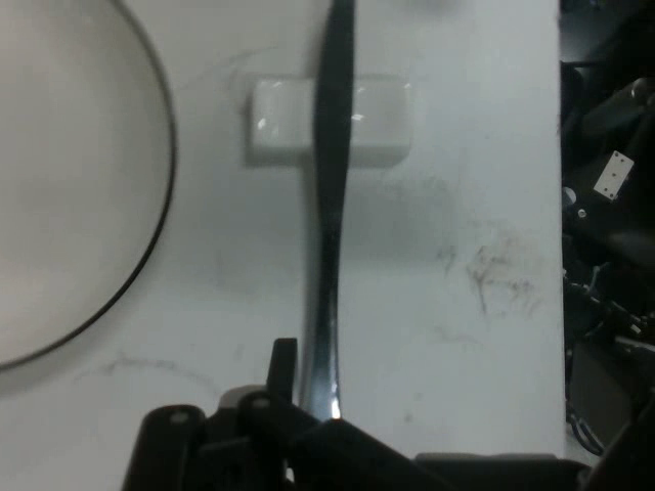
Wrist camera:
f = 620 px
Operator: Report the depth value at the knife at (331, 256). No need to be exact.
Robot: 28 cm.
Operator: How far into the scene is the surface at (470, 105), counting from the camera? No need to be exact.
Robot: 29 cm.
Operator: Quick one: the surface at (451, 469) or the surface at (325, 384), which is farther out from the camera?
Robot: The surface at (325, 384).
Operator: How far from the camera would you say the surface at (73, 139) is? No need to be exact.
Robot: 28 cm.
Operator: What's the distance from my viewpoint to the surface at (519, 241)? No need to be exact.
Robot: 28 cm.
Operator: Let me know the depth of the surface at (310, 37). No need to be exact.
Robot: 29 cm.
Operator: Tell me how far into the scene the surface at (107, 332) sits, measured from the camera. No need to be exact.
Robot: 27 cm.
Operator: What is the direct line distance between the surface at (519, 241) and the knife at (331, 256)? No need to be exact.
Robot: 9 cm.
